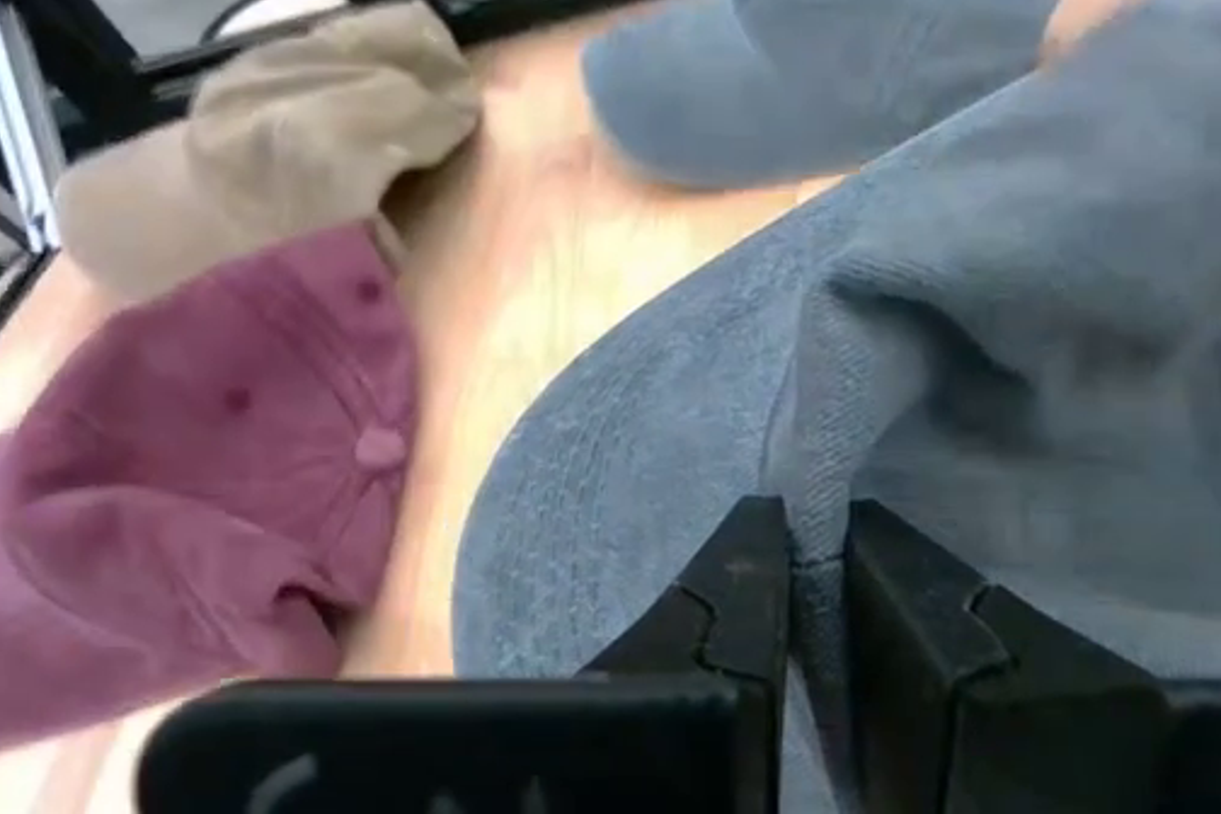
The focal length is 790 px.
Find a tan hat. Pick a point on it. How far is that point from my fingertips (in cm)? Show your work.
Where the fingertips would meet: at (806, 519), depth ≈ 10.9 cm
Tan hat: at (345, 102), depth ≈ 34.9 cm
Forward = object depth − fingertip depth = 34.9 − 10.9 = 24.0 cm
Right of the fingertips ≈ -18.2 cm
Down from the fingertips ≈ -14.5 cm
Total distance = √(forward² + right² + down²) = √(24.0² + (-18.2)² + (-14.5)²) = 33.4 cm
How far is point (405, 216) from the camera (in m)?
0.39
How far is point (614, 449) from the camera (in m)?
0.12
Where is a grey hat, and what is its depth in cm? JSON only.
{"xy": [781, 73], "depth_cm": 32.5}
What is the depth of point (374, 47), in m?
0.41
